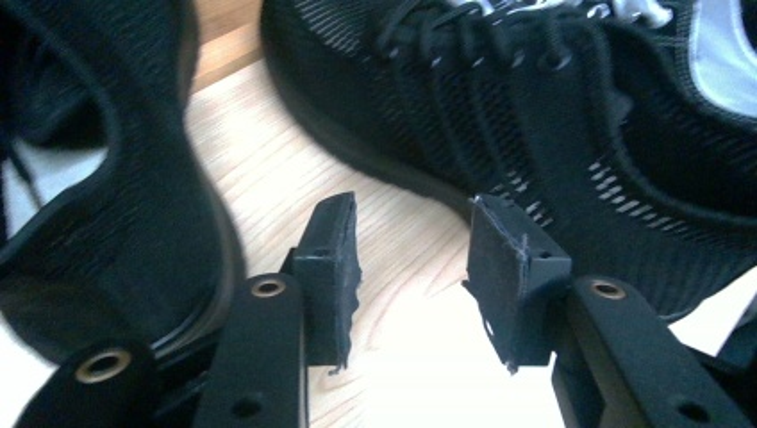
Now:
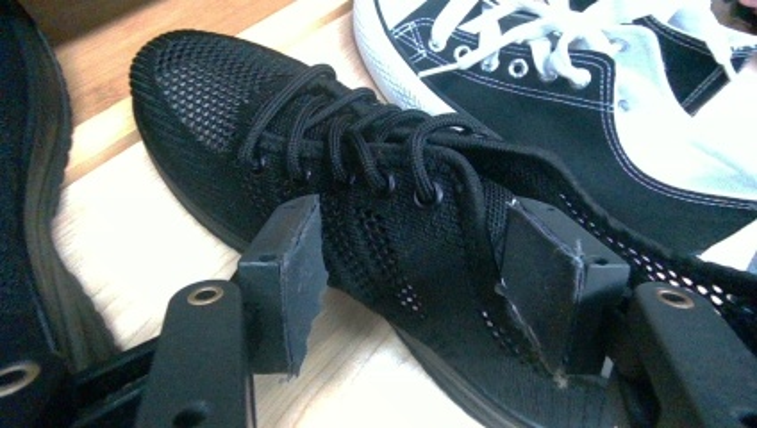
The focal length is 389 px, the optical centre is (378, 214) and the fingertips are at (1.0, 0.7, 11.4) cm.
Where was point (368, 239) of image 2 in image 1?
[487, 110]
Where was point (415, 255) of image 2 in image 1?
[534, 120]
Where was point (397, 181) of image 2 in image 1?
[524, 55]
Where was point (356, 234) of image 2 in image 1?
[476, 107]
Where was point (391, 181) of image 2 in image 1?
[518, 57]
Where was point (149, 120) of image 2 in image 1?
[280, 29]
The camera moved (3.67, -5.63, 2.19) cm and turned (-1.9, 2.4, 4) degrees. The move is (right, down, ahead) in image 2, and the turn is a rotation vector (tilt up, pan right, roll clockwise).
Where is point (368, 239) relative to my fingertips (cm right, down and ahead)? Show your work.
In image 1: (487, 110)
Lens distortion: small
Without the rotation = (487, 110) rotated by (1.9, -2.4, -4) degrees = (463, 90)
Shift in y = 90 - 239 = -149 px
Pixels from centre = 90 - 214 = -124 px
Depth = (focal length * move down - pixels from centre * move ahead) / shift = (389 * (-5.63) - (-124) * 2.19) / (-149) = (-2190.07 - (-271.56)) / (-149) = -1918.51 / (-149) = 12.9 cm
Right of the camera = (x - centre x) * depth / focal length = (368 - 378) * 12.9 / 389 = -0.3 cm
Down from the camera = (y - centre y) * depth / focal length = (239 - 214) * 12.9 / 389 = 0.8 cm
Offset = (right, down, depth) - fingertips = (-0.3, 0.8, 12.9) - (1.0, 0.7, 11.4) = (-1.3, 0.1, 1.5) cm
If I closed now, would that point be between the fingertips? maybe
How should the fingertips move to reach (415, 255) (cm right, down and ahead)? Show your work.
In image 1: (534, 120)
Lens distortion: small
Without the rotation = (534, 120) rotated by (1.9, -2.4, -4) degrees = (509, 98)
Shift in y = 98 - 255 = -157 px
Pixels from centre = 98 - 214 = -116 px
Depth = (focal length * move down - pixels from centre * move ahead) / shift = (389 * (-5.63) - (-116) * 2.19) / (-157) = (-2190.07 - (-254.04)) / (-157) = -1936.03 / (-157) = 12.3 cm
Right of the camera = (x - centre x) * depth / focal length = (415 - 378) * 12.3 / 389 = 1.2 cm
Down from the camera = (y - centre y) * depth / focal length = (255 - 214) * 12.3 / 389 = 1.3 cm
Offset = (right, down, depth) - fingertips = (1.2, 1.3, 12.3) - (1.0, 0.7, 11.4) = (0.2, 0.6, 0.9) cm
If I closed now, would that point be between the fingertips? maybe
